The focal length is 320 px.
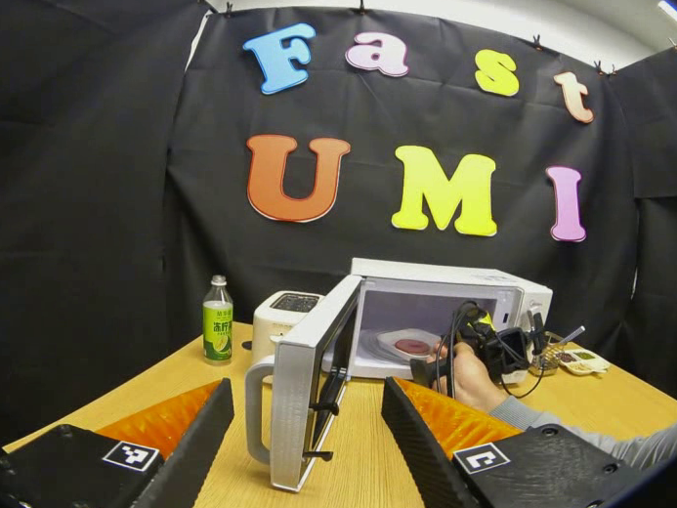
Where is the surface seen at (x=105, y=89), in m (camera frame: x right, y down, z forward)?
(-0.634, -0.516, 0.559)

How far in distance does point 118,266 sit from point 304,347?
785 mm

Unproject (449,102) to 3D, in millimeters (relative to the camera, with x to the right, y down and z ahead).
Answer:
(368, -550, 852)

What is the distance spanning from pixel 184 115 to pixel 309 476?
3.590 feet

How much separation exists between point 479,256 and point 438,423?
86.6 cm

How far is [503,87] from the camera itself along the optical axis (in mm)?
844

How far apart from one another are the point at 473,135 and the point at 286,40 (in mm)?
728

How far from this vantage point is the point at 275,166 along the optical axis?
2.837 ft

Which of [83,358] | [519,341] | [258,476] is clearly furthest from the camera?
[83,358]

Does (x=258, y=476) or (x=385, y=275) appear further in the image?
(x=385, y=275)

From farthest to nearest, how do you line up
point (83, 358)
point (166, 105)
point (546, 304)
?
point (166, 105) > point (83, 358) > point (546, 304)

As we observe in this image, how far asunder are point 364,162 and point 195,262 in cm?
62.0

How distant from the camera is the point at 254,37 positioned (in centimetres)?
81.9

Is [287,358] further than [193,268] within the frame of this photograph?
No

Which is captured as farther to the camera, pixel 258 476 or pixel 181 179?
pixel 181 179

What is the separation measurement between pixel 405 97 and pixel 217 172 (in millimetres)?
645

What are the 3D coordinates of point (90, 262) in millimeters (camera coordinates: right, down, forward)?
(-654, 30, 636)

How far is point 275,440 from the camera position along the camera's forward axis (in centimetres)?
21.6

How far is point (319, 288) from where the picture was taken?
2.897ft

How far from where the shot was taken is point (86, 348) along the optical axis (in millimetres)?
625

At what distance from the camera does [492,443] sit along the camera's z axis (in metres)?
0.071

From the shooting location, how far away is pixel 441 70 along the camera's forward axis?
0.840 m

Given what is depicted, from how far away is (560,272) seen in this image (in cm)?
86.0
